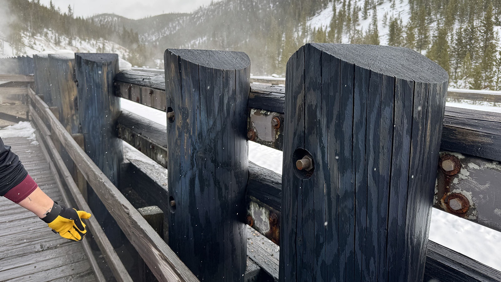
* **the wooden fence post top seen at (x=387, y=61) actual length (centimetres):** 31.3
* **more distant of the maroon cuff / the charred-looking wooden post seen at (x=359, y=161):** maroon cuff
* **object width the charred-looking wooden post seen at (x=359, y=161) (centimetres):** 32.8
* **required jaw opening for the yellow work glove (centimetres):** 11.9
* **nearer to lens (the wooden fence post top seen at (x=387, y=61) / the yellow work glove):** wooden fence post top
